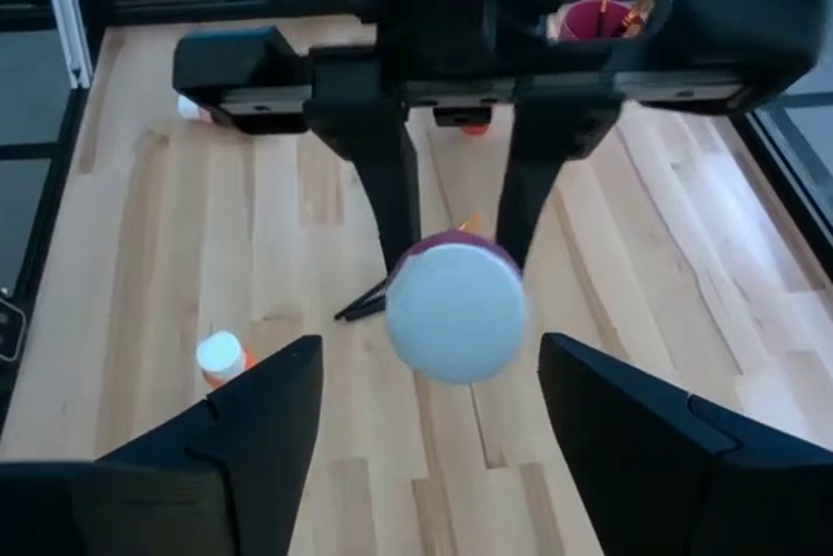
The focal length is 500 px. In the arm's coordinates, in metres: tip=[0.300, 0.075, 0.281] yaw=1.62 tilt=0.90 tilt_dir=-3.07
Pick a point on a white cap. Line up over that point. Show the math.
White cap: at (457, 303)
Spot straight below the gripper: (444, 359)
Gap right in the image ≈ 0.001 m
Gap up in the image ≈ 0.004 m
Image right, in the arm's axes = (cos(yaw), sin(yaw)) = (cos(1.62), sin(1.62)) = (-0.049, 0.999)
Image up, in the arm's axes = (-sin(yaw), cos(yaw)) = (-0.999, -0.049)
Move = gap right * image right + gap up * image up = 0.001 * (-0.049, 0.999) + 0.004 * (-0.999, -0.049) = (-0.004, 0.001) m
Goal = tip + move = (0.300, 0.075) + (-0.004, 0.001) = (0.296, 0.076) m
Distance to move = sqrt((-0.004)^2 + 0.001^2) = 0.004 m
Lined up before the move (within 0.02 m)? 0.004 < 0.02, so yes
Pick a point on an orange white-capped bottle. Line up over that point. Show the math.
Orange white-capped bottle: at (224, 357)
Spot straight below the gripper: (444, 359)
Gap right in the image ≈ -0.123 m
Gap up in the image ≈ 0.076 m
Image right, in the arm's axes = (cos(yaw), sin(yaw)) = (cos(1.62), sin(1.62)) = (-0.049, 0.999)
Image up, in the arm's axes = (-sin(yaw), cos(yaw)) = (-0.999, -0.049)
Move = gap right * image right + gap up * image up = -0.123 * (-0.049, 0.999) + 0.076 * (-0.999, -0.049) = (-0.070, -0.127) m
Goal = tip + move = (0.300, 0.075) + (-0.070, -0.127) = (0.230, -0.052) m
Distance to move = sqrt((-0.070)^2 + (-0.127)^2) = 0.145 m
Lined up before the move (within 0.02 m)? 0.145 >= 0.02, so no
